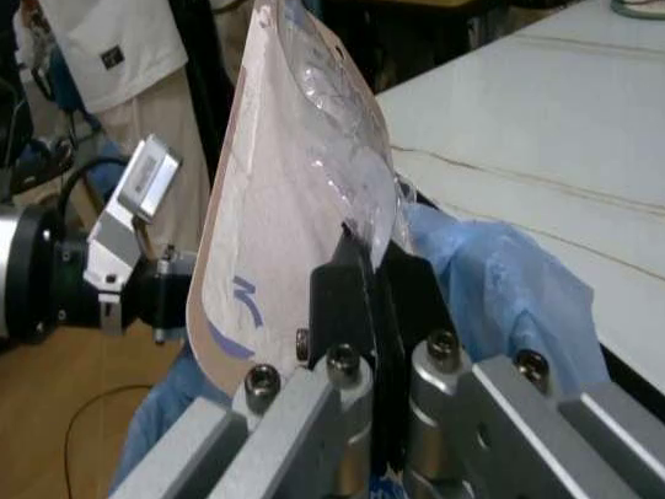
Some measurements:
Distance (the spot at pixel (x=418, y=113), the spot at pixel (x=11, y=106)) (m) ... 0.56
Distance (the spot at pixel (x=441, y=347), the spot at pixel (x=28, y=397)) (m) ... 1.89
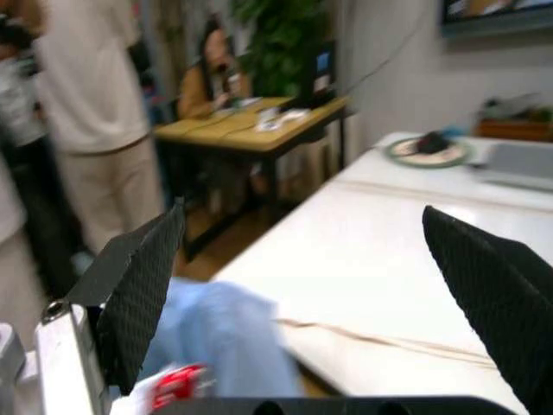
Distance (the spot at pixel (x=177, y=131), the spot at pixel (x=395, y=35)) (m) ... 1.87
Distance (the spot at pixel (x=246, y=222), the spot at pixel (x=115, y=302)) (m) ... 2.28
